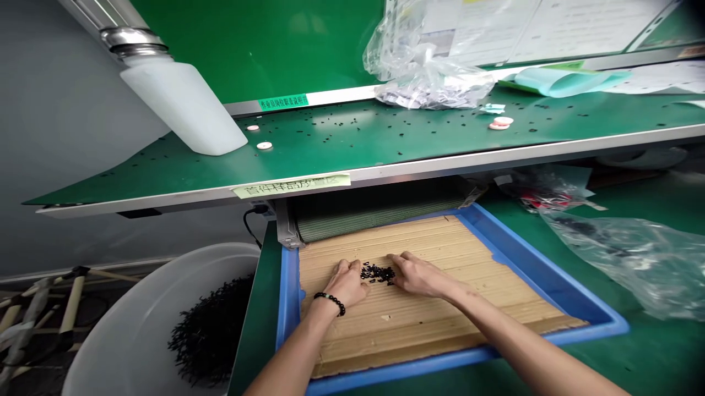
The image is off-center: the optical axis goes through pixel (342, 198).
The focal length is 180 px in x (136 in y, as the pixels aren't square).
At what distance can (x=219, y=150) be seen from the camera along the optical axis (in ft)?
0.68

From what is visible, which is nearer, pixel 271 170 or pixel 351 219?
pixel 271 170

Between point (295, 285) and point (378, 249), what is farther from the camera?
point (378, 249)

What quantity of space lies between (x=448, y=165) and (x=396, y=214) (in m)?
0.28

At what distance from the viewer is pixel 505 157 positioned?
165 millimetres

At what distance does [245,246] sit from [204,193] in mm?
753

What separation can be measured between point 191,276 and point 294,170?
104.1 centimetres

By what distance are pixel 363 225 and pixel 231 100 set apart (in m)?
0.51

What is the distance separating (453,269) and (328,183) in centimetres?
45.5

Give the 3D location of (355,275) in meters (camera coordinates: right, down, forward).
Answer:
(0.028, 0.211, 0.364)

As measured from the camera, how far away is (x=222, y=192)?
0.540 feet

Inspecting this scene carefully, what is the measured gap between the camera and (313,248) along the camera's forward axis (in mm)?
503

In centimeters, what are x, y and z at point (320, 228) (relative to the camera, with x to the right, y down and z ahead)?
(-5.2, 9.3, 41.5)

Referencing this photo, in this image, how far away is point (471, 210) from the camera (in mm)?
529

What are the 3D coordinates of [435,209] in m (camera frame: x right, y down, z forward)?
(0.238, 0.035, 0.446)

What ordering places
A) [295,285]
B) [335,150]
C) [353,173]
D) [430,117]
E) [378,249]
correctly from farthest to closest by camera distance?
1. [378,249]
2. [295,285]
3. [430,117]
4. [335,150]
5. [353,173]

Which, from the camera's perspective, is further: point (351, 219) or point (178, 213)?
point (178, 213)

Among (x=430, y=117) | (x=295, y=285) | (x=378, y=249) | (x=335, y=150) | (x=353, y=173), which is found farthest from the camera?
(x=378, y=249)

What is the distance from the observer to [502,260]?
0.44m

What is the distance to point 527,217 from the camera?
0.56 metres

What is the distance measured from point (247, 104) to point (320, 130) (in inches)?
7.76

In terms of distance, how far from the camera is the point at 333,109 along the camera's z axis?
0.34 m

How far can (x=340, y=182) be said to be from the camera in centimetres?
16.9
